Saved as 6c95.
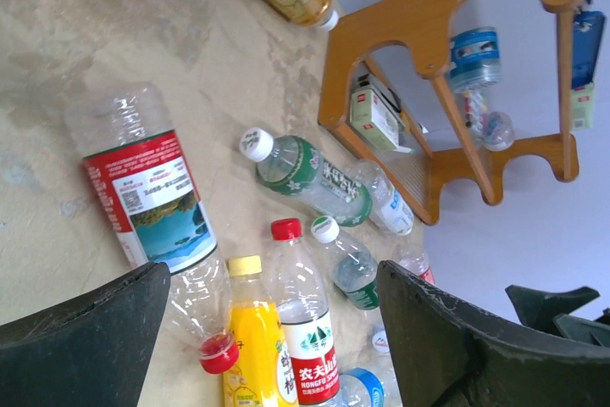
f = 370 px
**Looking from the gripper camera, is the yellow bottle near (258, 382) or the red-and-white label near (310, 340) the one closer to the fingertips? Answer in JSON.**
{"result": "yellow bottle"}

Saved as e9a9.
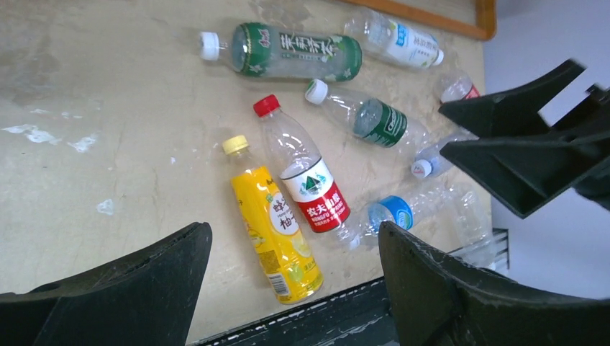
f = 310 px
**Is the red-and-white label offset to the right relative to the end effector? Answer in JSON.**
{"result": true}

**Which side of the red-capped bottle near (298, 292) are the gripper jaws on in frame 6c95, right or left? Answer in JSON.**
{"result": "left"}

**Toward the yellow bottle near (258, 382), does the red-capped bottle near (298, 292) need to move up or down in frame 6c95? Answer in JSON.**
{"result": "down"}

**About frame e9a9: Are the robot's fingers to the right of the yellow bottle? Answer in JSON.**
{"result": true}

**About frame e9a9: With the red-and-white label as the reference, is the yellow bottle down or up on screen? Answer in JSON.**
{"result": "down"}

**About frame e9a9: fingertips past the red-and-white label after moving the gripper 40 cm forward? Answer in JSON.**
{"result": true}

